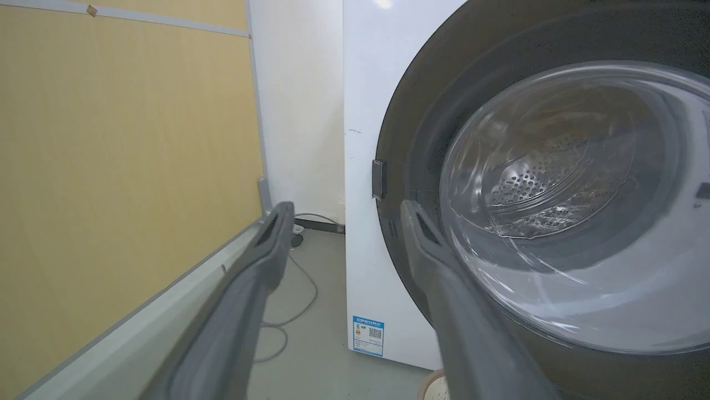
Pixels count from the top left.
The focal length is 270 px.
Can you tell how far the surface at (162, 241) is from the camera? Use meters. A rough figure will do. 0.74 meters
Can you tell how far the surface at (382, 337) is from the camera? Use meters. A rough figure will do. 0.58 meters
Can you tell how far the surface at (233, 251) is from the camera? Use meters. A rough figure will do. 1.03 meters
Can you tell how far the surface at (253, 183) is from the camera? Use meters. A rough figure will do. 1.07 meters
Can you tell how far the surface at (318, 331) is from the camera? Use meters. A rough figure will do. 0.72 meters
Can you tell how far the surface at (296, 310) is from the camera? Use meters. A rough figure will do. 0.79 meters
